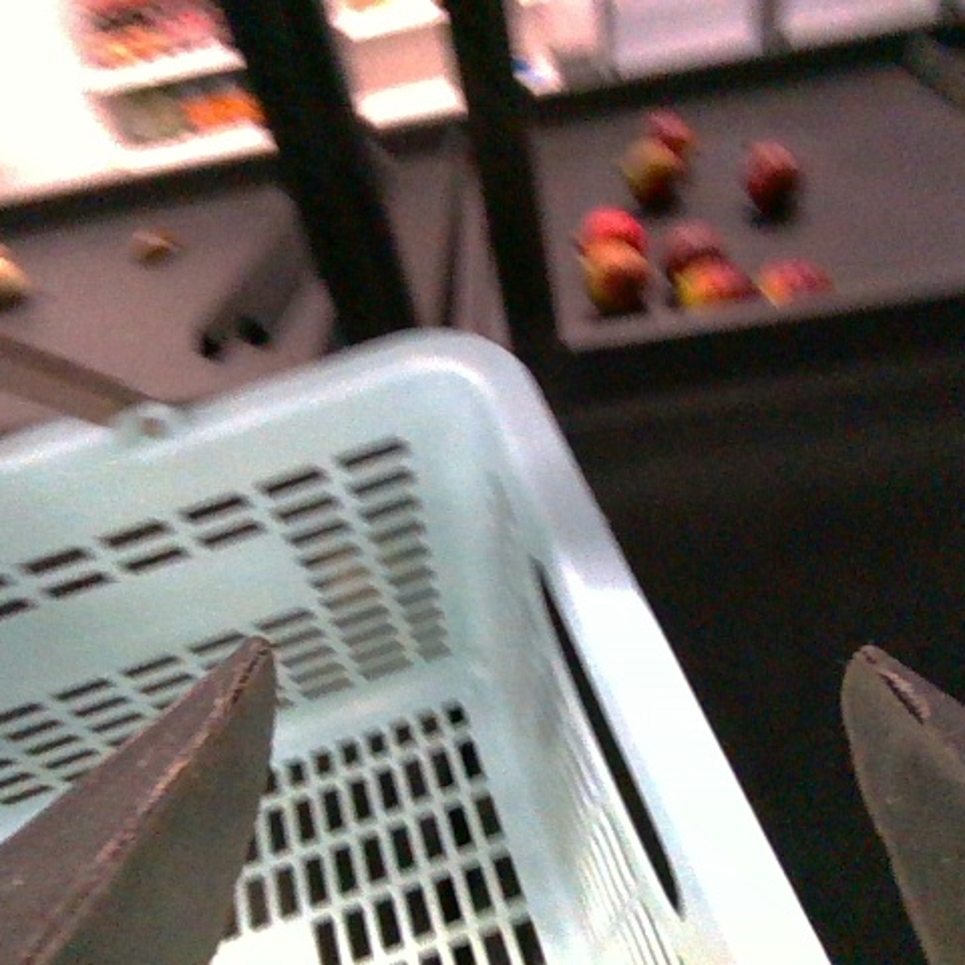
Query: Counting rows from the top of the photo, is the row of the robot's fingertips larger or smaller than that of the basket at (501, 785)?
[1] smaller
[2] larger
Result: 1
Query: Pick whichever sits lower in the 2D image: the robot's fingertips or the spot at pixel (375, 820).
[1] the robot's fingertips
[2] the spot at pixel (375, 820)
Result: 2
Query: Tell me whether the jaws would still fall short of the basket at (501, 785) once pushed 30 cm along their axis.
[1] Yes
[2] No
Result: 2
